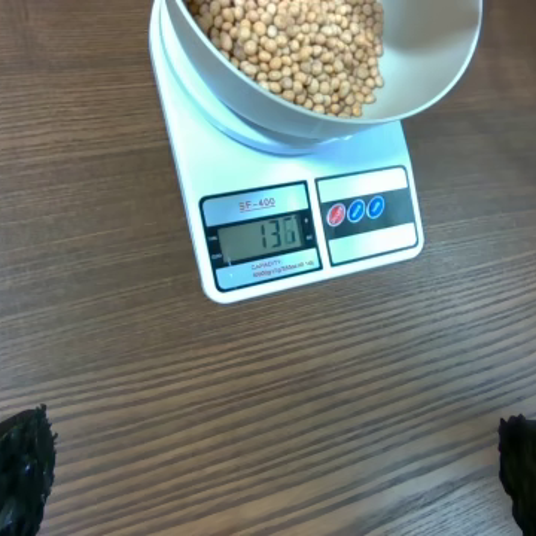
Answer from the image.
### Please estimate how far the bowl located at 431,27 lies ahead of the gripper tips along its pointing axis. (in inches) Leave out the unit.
9.4

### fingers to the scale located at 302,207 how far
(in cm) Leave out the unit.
21.1

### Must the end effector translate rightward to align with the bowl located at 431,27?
yes

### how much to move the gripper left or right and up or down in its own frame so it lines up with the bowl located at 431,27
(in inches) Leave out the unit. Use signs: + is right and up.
(3.2, 3.0)

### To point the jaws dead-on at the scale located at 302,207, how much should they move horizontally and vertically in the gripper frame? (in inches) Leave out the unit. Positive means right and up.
(0.3, -0.9)

